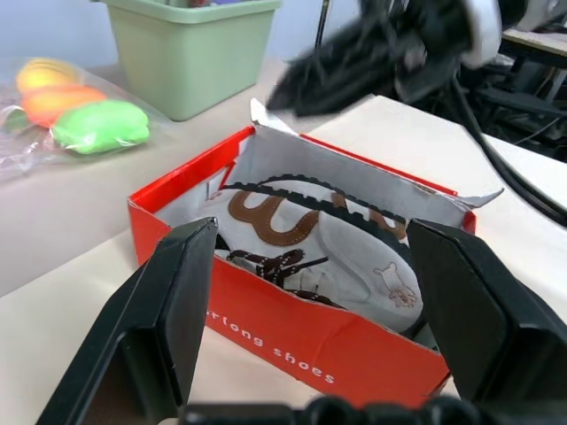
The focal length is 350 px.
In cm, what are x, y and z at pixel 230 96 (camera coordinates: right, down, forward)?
(-8.1, -18.9, 56.1)

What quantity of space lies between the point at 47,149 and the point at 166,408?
37.2cm

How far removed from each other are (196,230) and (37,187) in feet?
1.045

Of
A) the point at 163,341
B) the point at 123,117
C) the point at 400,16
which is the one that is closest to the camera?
the point at 163,341

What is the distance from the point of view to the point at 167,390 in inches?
2.63

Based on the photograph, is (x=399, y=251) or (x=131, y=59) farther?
(x=131, y=59)

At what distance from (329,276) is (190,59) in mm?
344

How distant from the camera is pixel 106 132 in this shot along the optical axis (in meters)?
0.362

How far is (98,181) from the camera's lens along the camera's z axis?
34.9 cm

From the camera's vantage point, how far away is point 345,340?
0.177 metres

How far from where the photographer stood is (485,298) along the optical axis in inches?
2.57

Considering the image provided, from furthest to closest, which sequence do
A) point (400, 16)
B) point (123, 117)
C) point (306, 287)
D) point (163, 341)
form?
1. point (123, 117)
2. point (306, 287)
3. point (400, 16)
4. point (163, 341)

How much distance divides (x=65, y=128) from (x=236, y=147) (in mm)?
192

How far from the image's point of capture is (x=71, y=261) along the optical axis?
10.42 inches

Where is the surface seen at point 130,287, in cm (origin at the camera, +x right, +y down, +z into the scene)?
(-2.9, 1.4, 6.8)

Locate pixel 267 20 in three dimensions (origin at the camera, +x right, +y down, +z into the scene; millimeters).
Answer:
(-23, -314, 561)

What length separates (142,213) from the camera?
0.685 feet

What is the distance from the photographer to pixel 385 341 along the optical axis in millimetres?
164

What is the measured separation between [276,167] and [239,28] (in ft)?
0.976

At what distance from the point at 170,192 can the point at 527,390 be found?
0.231m

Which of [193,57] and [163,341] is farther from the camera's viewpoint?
[193,57]

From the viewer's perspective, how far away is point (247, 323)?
0.697 ft

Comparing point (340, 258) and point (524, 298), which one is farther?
point (340, 258)
